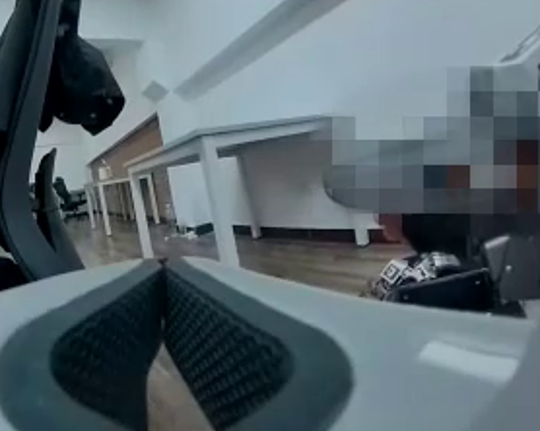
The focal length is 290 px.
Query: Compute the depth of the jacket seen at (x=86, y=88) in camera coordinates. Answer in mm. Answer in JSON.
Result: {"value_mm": 573}
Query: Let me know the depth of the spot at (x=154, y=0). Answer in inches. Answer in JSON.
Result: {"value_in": 95.4}
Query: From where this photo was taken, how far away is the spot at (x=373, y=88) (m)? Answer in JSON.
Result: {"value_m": 1.531}
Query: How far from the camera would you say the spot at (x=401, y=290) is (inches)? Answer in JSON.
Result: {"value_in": 34.8}
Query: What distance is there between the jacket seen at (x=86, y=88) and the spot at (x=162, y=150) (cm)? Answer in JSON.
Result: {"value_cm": 70.5}
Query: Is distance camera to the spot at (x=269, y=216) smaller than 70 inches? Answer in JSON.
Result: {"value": false}
